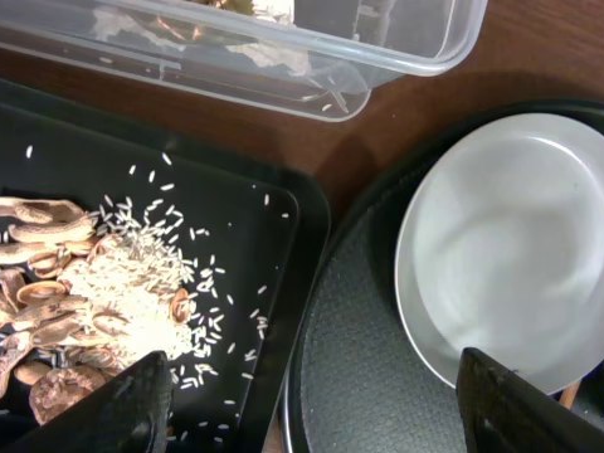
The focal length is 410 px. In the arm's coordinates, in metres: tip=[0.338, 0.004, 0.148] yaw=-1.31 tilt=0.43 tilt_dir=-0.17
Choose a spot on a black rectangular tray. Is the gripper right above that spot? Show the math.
Black rectangular tray: pixel (267, 227)
Where the gripper would land: (267, 265)
Offset right in the image ~ 0.000 m
Offset up in the image ~ 0.023 m
Image right, in the arm's axes = (cos(yaw), sin(yaw)) = (cos(-1.31), sin(-1.31)) = (0.258, -0.966)
Image up, in the arm's axes = (-sin(yaw), cos(yaw)) = (0.966, 0.258)
Move = offset right * image right + offset up * image up = 0.000 * (0.258, -0.966) + 0.023 * (0.966, 0.258) = (0.022, 0.006) m
Goal = tip + move = (0.338, 0.004) + (0.022, 0.006) = (0.360, 0.010) m
Length of the move = sqrt(0.022**2 + 0.006**2) = 0.023 m
Lined up (within 0.02 m)? 0.023 >= 0.02, so no
